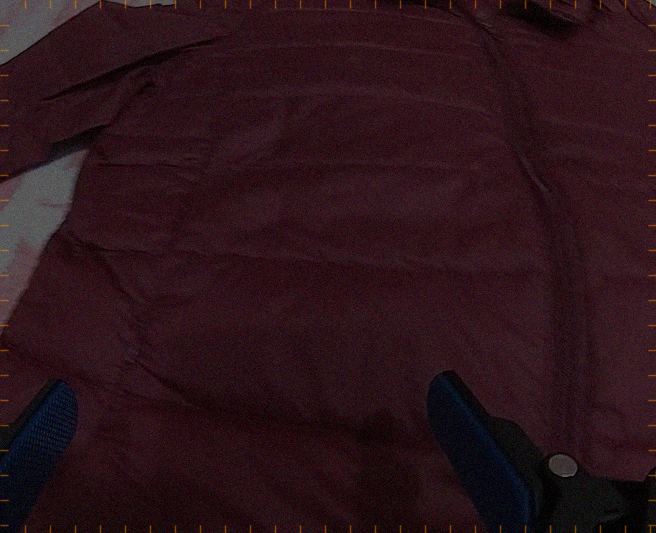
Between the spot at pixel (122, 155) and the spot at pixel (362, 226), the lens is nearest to the spot at pixel (362, 226).
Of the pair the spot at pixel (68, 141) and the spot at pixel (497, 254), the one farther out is the spot at pixel (68, 141).
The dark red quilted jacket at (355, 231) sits 7.1 inches from the camera.
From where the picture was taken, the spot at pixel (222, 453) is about 5.2 inches away.
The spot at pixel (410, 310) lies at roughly 6.2 inches from the camera.
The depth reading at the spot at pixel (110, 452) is 5.2 inches.
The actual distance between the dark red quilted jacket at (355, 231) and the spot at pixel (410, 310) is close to 1.7 inches.
